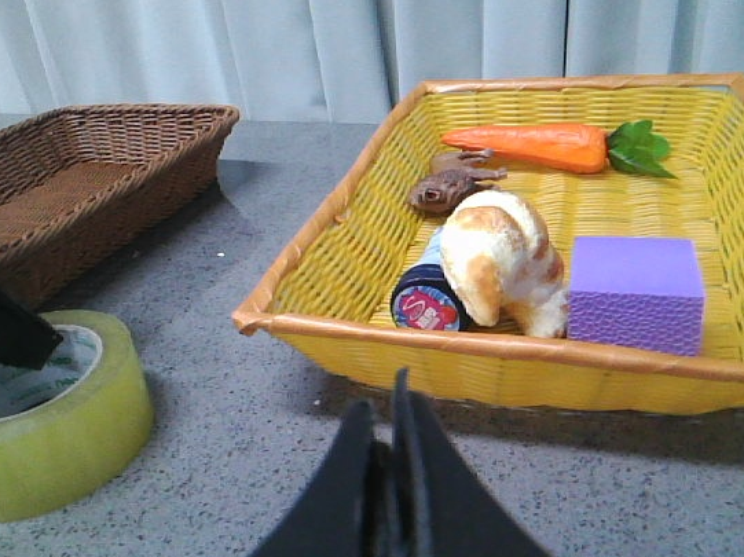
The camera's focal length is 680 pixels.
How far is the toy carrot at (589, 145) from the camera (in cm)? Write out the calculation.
Actual size ≈ 19.0 cm
Endpoints: (443, 138), (668, 149)
Apparent size = √((668 - 443)² + (149 - 138)²) = 225 px
Distance from the camera = focal length × actual size / apparent size = 680 × 19.0 / 225 = 57.4 cm
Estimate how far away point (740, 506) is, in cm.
29.5
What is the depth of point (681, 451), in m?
0.32
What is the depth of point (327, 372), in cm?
40.1
